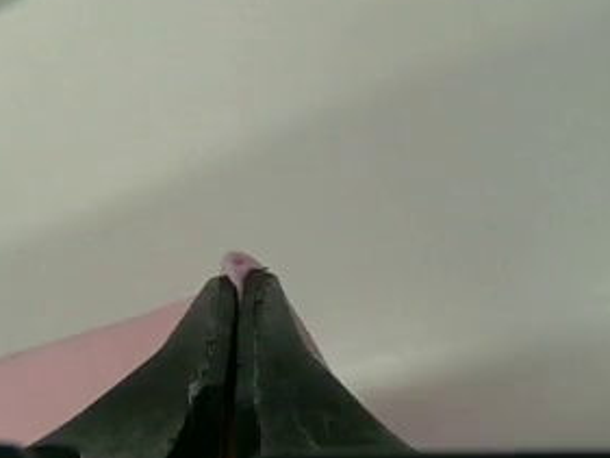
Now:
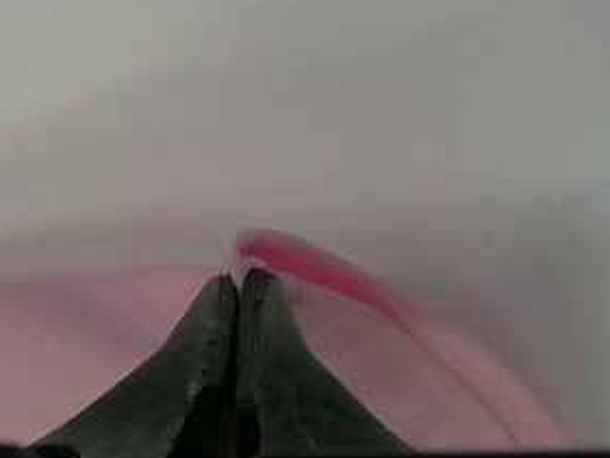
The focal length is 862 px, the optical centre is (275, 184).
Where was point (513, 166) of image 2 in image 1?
[514, 27]
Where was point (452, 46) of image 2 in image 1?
out of view
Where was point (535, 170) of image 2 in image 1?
[528, 29]
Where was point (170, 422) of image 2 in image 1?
on the gripper
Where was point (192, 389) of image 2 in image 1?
on the gripper
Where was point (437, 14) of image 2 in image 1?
out of view
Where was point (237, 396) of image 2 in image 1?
on the gripper
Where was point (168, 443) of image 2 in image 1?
on the gripper
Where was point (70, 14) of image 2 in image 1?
out of view
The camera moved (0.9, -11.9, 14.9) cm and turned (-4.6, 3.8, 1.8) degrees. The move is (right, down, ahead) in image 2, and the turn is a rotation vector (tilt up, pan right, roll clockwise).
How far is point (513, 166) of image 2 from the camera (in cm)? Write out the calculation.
In image 1: (514, 27)
Lens distortion: small
Corrected for the turn = (514, 27) rotated by (4.6, -3.8, -1.8) degrees = (451, -49)
Disparity in y = -49 - 166 = -215 px
Pixels from centre = -49 - 184 = -233 px
Depth = (focal length * move down - pixels from centre * move ahead) / disparity = (862 * (-11.9) - (-233) * 14.9) / (-215) = (-10257.8 - (-3471.7)) / (-215) = -6786.1 / (-215) = 31.6 cm
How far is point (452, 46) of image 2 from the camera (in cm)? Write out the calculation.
In image 1: out of view, so can't triangulate
Estimated depth ~ 32.7 cm
